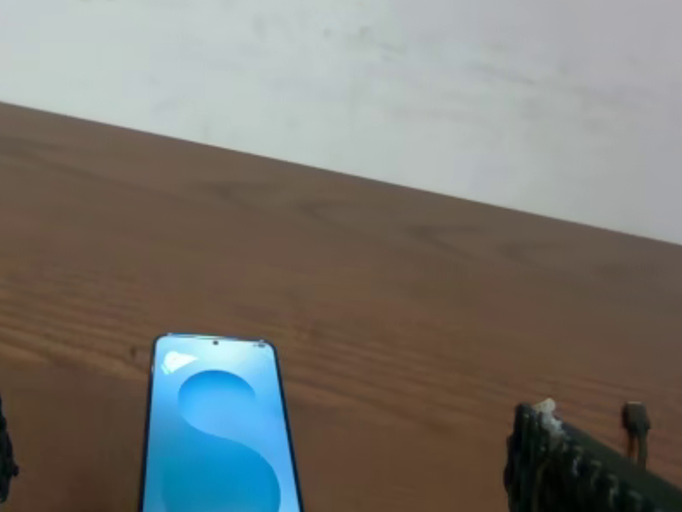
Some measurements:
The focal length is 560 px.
Q1. Depth check: which is nearer the camera, point 574,68 or point 223,285? Answer in a sentence.
A1. That's point 223,285.

Q2. Give me the range from the camera to point 257,164. Answer in a sentence.
A2. It's 22.9 inches away.

Q3. how far away is point 670,393 from the camera in this shot
Tell me briefly.
A3. Somewhere near 17.6 inches.

Q4. Could you check if point 205,462 is closer to the camera than 5 inches?
A4. no

Q5. How far does the camera sit from point 632,393? Tell me briefly.
A5. 17.1 inches.

Q6. How far away does point 681,30 sit from the point where this was shot? Tell me briefly.
A6. 22.6 inches or so.

Q7. How much distance lies between point 632,393 and point 205,462, point to point? Answer in a sentence.
A7. It's about 12.6 inches.

